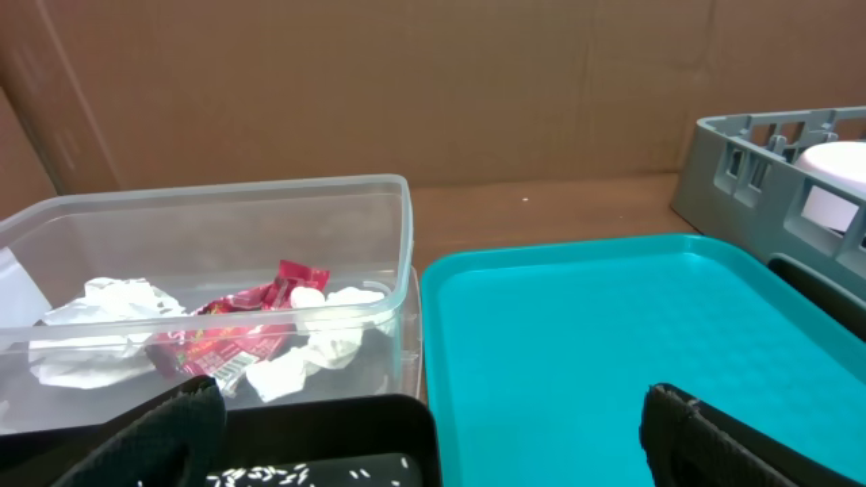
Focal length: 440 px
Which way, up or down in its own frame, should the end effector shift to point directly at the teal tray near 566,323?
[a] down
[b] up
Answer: a
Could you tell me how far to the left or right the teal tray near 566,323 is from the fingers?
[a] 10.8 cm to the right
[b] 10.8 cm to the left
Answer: a
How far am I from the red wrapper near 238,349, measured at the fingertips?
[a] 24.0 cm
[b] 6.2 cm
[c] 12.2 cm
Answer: a
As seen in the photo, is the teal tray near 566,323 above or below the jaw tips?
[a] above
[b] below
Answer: a
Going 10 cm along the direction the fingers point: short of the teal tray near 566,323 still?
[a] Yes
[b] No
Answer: a
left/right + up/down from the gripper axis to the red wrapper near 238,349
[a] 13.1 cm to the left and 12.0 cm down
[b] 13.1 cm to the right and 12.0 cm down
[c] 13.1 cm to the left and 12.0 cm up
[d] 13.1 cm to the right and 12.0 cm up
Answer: a
